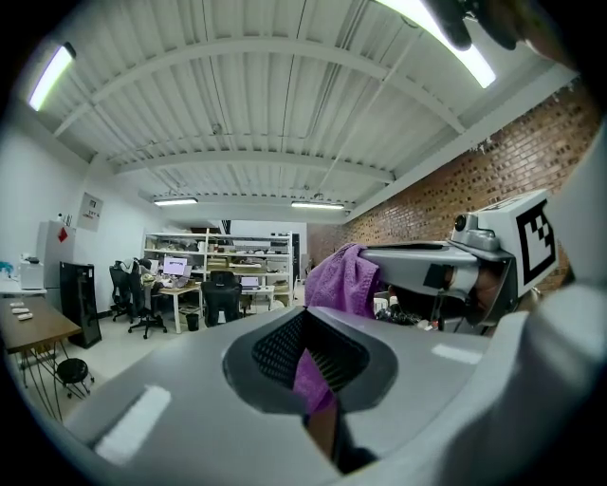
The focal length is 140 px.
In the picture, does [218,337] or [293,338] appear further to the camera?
[293,338]

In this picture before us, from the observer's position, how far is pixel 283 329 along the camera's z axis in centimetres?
7.4

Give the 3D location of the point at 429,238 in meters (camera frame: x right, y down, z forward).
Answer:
(1.888, 0.147, 1.867)

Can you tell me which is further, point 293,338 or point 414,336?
point 293,338

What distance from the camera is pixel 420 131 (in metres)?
1.778

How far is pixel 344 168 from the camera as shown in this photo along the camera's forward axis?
2.688 meters

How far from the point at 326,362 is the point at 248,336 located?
5.6 centimetres

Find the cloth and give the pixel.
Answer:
[343,280]

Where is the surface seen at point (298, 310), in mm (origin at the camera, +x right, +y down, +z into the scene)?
(-8, 58, 94)

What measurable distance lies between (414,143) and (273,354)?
3.263 meters

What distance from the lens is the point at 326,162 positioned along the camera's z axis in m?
2.658

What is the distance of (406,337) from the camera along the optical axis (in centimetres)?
5.4

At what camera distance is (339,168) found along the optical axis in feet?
8.737

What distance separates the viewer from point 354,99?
1.503 metres

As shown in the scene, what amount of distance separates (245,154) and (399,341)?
9.850 ft

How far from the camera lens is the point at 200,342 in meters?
0.048
